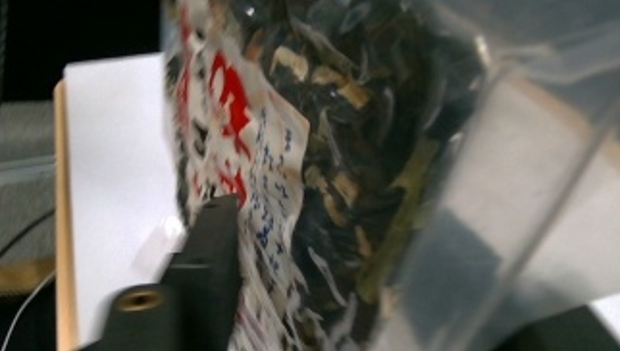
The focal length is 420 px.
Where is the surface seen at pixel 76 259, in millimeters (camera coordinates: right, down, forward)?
(-172, 61, 293)

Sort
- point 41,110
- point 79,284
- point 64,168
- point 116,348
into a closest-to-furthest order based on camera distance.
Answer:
point 116,348, point 79,284, point 64,168, point 41,110

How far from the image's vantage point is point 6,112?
138.4 cm

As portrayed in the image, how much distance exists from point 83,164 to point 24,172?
1063mm

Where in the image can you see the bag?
[337, 159]

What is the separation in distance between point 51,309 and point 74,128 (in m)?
0.17

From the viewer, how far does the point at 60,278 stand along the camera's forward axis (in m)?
0.28

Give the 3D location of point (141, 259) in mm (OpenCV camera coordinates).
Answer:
(-124, 62, 298)

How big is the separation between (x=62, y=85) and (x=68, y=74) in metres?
0.01

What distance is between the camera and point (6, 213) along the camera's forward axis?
109.0 centimetres

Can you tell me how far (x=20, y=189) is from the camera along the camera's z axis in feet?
3.78

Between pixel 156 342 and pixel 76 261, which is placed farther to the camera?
pixel 76 261

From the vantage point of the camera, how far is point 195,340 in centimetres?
6.4

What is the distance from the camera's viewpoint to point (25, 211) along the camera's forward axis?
3.627 feet

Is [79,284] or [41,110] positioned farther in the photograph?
[41,110]

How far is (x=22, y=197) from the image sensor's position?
1135 millimetres

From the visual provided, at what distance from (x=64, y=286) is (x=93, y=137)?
16.1 cm

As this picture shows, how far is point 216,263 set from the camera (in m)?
0.07
